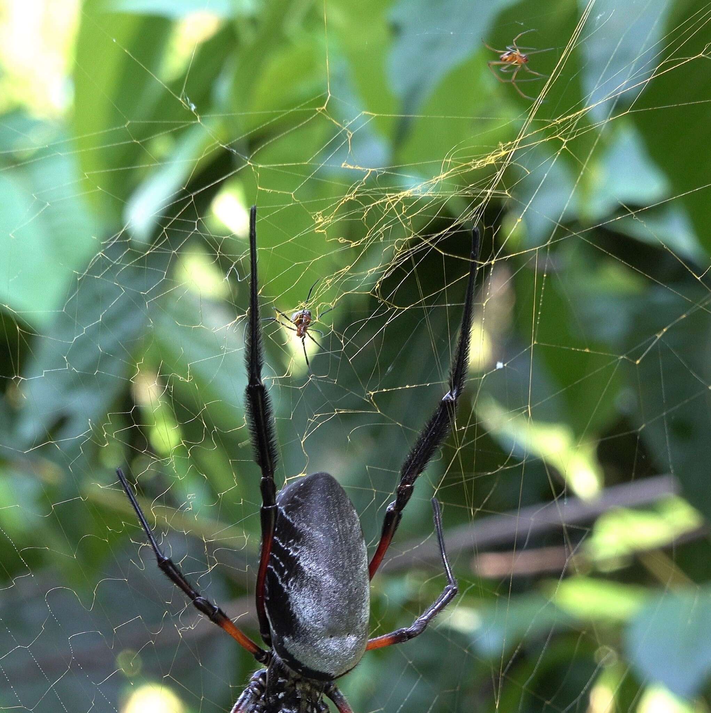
**Which one's nearer, the spot at pixel x=279, y=86 or the spot at pixel x=420, y=550?**
The spot at pixel x=279, y=86 is the nearer one.

**Which one's nearer, the small male spider at x=302, y=323 or the spot at pixel x=351, y=461?**
The small male spider at x=302, y=323 is the nearer one.

**What is the distance between the camera and the spot at pixel x=84, y=555? In millimeters, please.**
Somewhere near 144 millimetres.

**What distance is there between the small male spider at x=302, y=323 and the spot at pixel x=351, y=461? In millimeters, please.**
That's roughly 31 millimetres.

